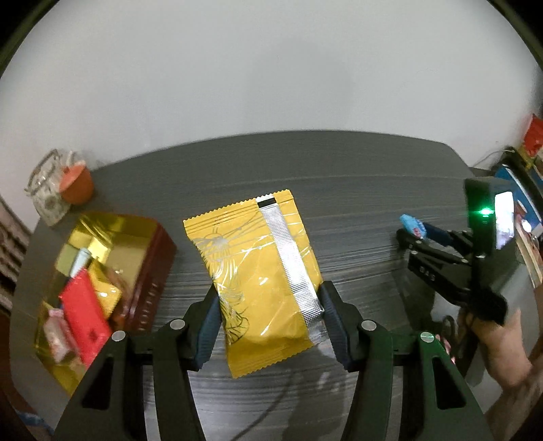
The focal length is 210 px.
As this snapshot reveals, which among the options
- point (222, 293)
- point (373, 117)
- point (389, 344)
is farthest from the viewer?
point (373, 117)

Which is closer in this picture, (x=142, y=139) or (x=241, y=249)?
(x=241, y=249)

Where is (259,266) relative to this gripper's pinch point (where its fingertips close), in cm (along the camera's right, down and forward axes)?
(-0.6, -1.5, -2.1)

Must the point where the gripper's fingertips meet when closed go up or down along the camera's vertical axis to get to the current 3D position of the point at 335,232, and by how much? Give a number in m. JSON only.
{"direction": "up", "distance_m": 0.031}

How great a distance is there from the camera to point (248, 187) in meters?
0.30

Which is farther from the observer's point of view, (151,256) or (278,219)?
(151,256)

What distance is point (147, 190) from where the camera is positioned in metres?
0.31

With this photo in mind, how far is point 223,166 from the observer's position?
334 mm

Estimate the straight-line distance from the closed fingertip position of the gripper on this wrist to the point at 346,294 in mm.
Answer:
116

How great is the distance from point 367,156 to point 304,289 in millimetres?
333

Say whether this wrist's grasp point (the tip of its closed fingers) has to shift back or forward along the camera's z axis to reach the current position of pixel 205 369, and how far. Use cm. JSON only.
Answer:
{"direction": "forward", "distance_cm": 3.4}

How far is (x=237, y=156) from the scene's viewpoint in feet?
1.14

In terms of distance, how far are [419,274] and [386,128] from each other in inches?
15.38

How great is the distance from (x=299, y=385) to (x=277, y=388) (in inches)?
0.82

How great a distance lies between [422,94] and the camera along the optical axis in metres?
0.31

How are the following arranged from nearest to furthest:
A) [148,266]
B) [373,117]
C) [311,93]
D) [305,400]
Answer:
[305,400] → [148,266] → [311,93] → [373,117]

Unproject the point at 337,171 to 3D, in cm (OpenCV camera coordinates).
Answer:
(10.7, -9.4, 32.0)

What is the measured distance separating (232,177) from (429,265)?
0.946ft

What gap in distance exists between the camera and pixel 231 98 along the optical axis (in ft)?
1.08

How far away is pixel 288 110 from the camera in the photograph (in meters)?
0.36

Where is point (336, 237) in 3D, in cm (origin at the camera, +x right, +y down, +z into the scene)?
(8.0, 1.0, 24.9)

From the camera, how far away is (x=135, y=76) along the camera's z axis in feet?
0.81

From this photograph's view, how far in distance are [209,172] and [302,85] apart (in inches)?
9.26

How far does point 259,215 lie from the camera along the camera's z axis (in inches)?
4.80

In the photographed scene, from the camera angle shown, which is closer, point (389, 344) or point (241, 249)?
point (389, 344)

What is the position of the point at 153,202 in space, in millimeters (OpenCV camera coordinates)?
(-189, -44, 294)

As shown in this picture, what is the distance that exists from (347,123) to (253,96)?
0.21 m
